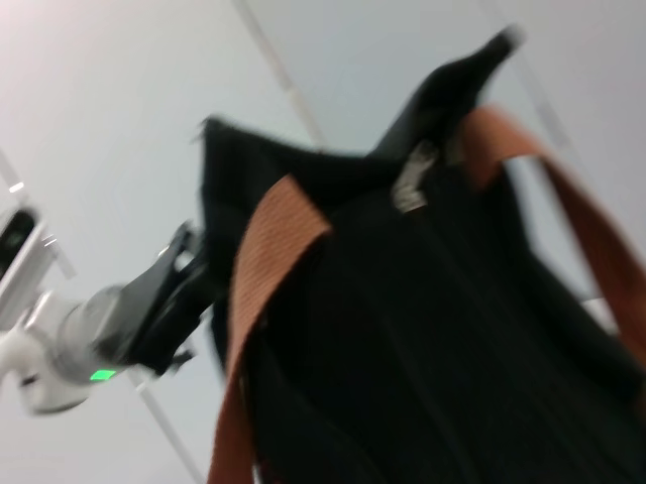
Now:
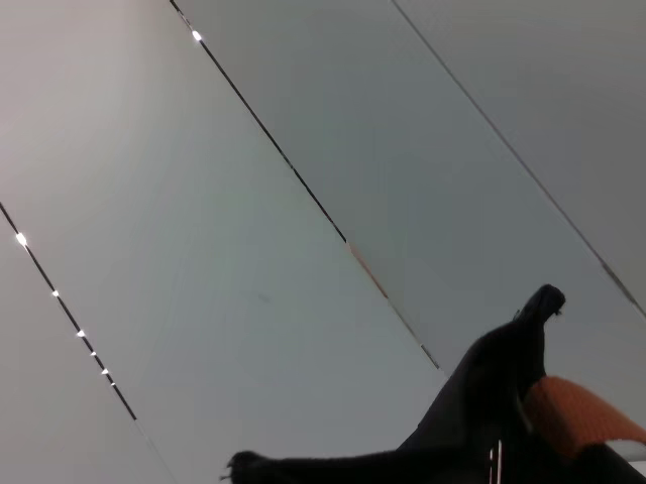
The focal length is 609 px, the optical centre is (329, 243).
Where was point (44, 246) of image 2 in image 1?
out of view
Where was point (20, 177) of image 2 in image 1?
out of view
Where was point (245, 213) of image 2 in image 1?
[176, 49]
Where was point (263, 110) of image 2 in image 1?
out of view
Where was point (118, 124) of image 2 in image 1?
out of view
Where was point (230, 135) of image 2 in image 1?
out of view
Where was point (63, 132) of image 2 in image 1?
out of view
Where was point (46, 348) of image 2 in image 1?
out of view
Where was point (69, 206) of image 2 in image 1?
out of view
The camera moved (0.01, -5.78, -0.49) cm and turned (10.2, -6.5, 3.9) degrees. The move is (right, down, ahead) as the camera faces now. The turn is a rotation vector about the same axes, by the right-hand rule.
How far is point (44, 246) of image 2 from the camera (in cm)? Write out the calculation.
In image 1: out of view, so can't triangulate
Depth ≈ 84.7 cm
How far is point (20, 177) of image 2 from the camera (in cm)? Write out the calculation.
In image 1: out of view, so can't triangulate
Depth ≈ 86.6 cm
